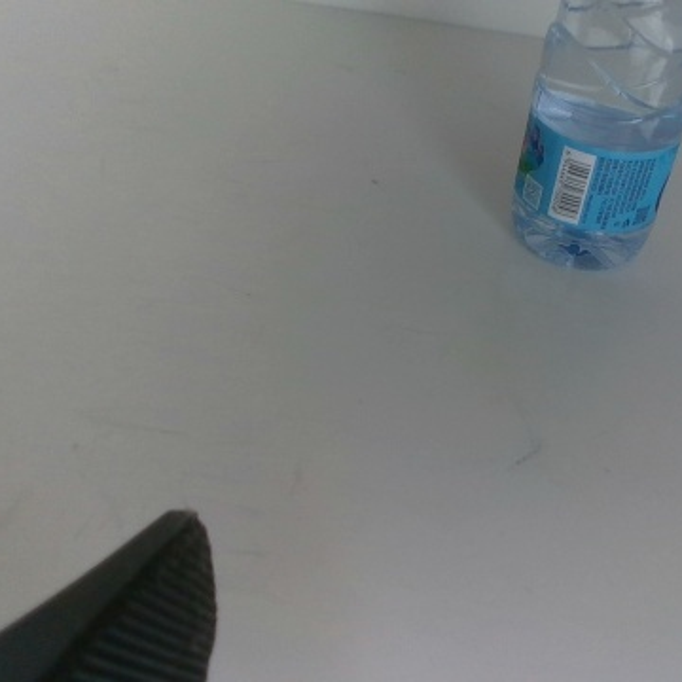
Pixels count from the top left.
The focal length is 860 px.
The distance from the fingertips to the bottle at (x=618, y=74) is 26.3 cm.
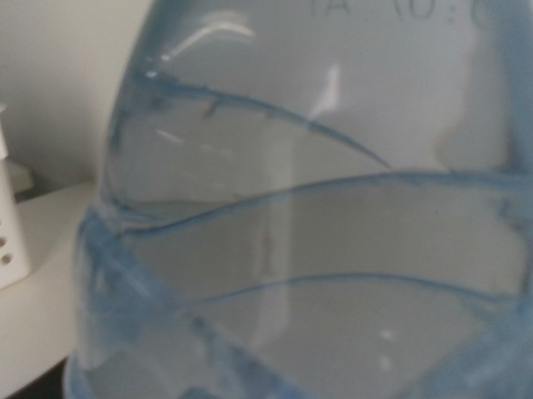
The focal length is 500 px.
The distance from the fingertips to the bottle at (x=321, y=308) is 10.5 cm.
